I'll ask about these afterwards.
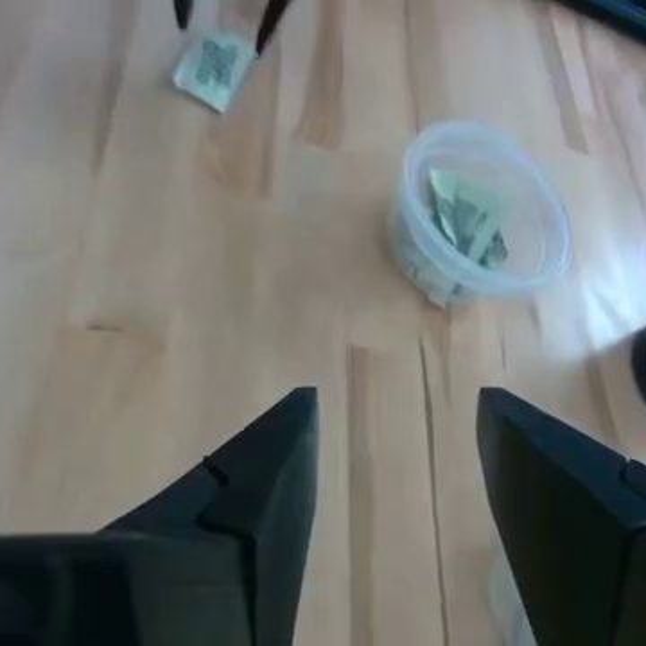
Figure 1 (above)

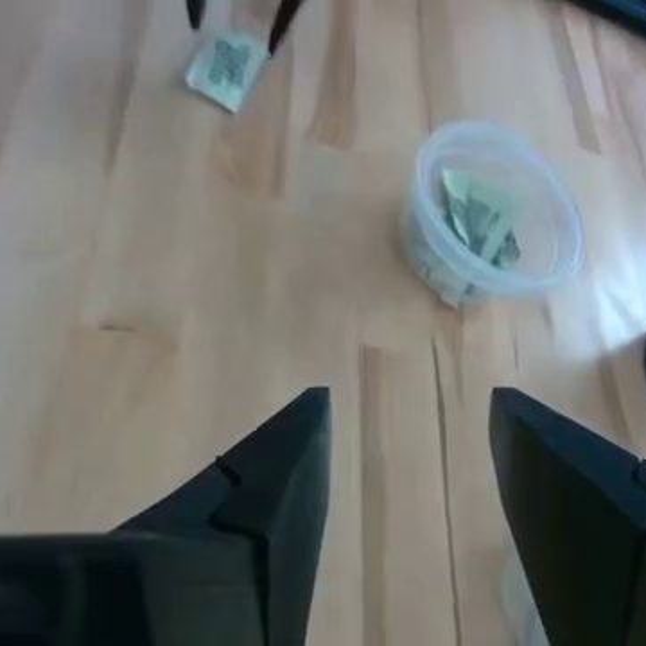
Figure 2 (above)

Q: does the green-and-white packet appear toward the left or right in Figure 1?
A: left
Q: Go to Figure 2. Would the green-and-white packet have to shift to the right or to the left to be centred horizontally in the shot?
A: right
